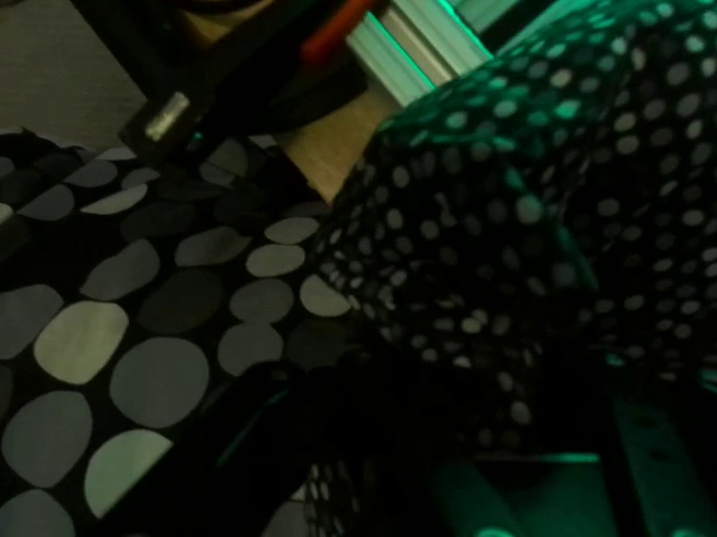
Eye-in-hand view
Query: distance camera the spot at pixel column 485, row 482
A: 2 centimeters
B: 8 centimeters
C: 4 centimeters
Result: B: 8 centimeters
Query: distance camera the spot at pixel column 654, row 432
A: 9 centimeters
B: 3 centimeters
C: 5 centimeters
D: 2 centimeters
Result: A: 9 centimeters
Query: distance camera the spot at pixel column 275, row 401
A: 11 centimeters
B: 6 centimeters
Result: A: 11 centimeters
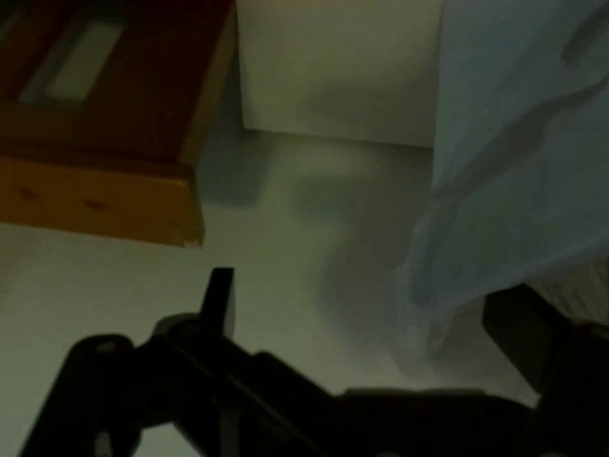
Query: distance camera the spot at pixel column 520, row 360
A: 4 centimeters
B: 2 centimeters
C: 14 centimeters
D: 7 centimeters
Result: C: 14 centimeters
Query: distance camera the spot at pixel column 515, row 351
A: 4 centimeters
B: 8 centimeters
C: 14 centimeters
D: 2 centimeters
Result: C: 14 centimeters
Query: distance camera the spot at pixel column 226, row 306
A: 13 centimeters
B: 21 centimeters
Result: A: 13 centimeters
